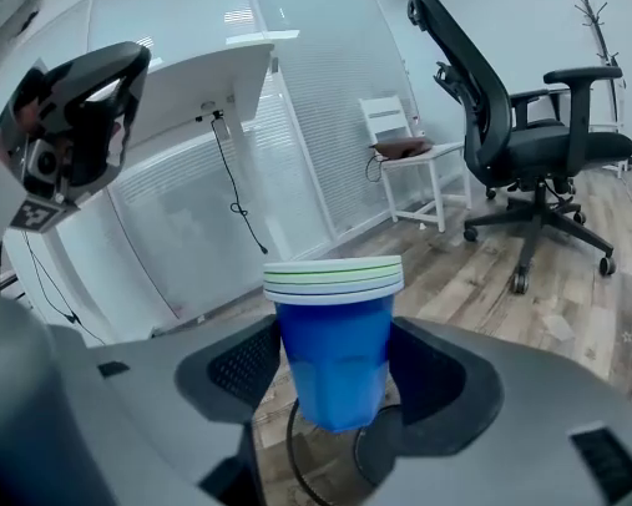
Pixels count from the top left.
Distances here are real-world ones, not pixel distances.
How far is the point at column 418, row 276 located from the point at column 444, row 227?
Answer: 0.427 metres
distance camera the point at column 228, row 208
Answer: 0.960 metres
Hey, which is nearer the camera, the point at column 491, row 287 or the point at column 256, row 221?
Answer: the point at column 491, row 287
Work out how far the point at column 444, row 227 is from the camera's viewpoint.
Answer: 0.917 metres
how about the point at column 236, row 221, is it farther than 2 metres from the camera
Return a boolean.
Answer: false
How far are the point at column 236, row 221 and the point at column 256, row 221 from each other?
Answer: 0.109 metres
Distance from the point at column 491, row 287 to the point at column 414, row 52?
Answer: 2.016 metres
